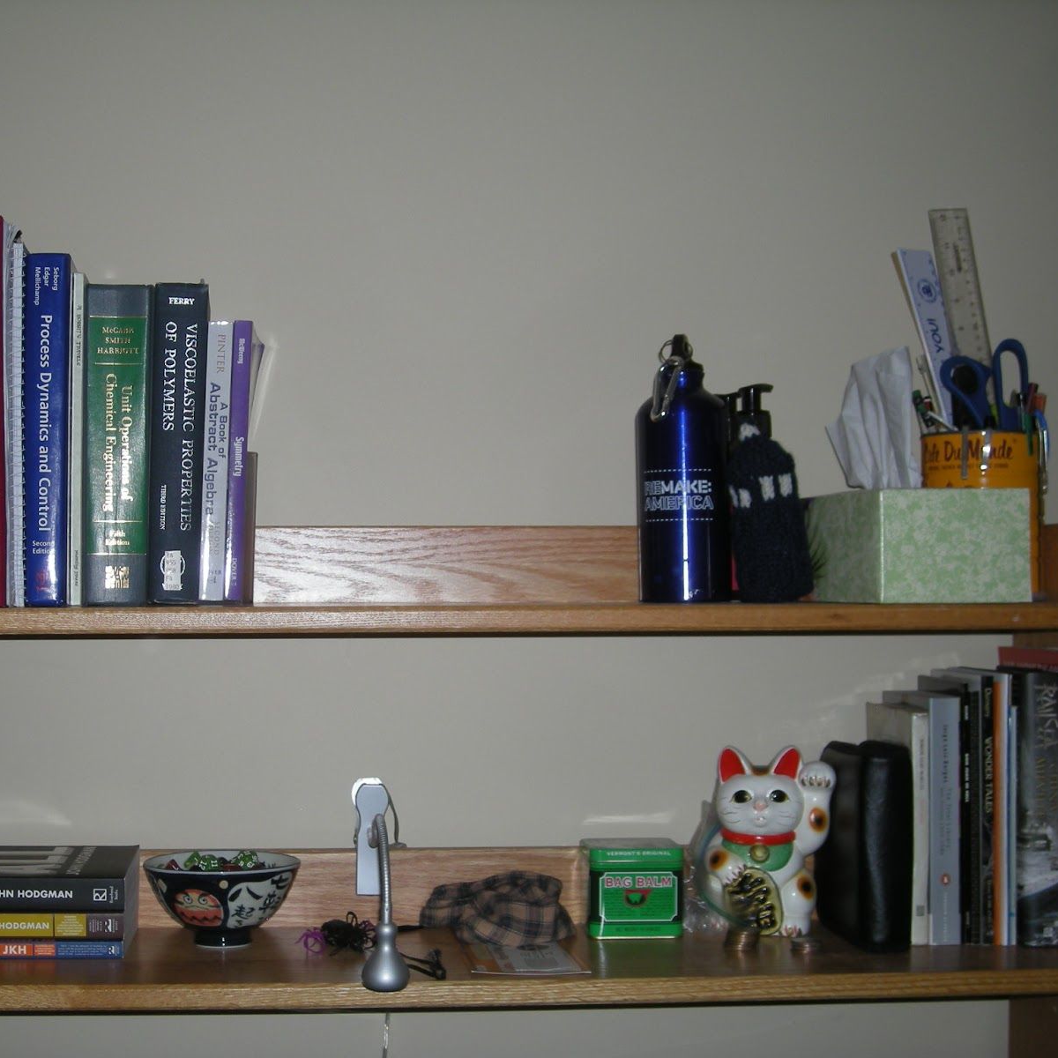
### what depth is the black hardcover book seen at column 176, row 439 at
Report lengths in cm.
109.7cm

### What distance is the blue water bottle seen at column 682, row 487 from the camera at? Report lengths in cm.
113.8cm

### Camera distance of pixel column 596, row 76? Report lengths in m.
1.287m

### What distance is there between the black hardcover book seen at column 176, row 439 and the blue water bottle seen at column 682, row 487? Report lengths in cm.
37.5cm

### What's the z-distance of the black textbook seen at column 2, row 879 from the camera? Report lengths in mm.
1114mm

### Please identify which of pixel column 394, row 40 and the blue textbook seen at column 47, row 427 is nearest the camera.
the blue textbook seen at column 47, row 427

